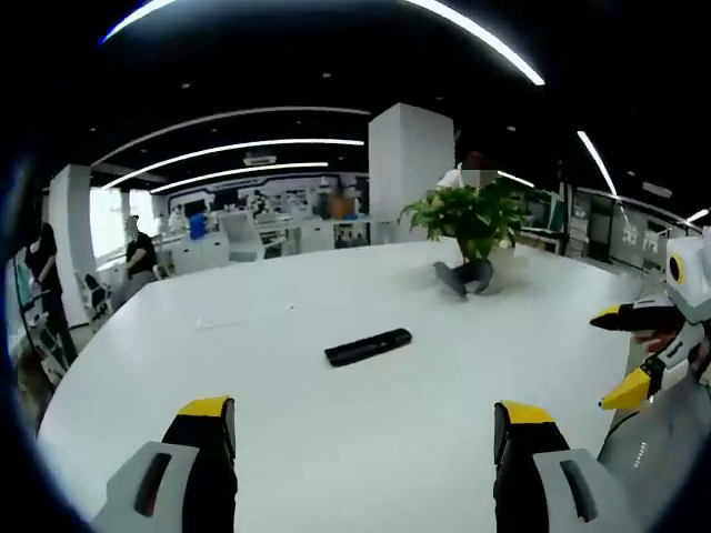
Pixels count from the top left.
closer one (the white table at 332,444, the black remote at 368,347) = The white table
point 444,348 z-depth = 0.38 metres
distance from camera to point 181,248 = 1.97 metres
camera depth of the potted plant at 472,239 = 0.62 metres
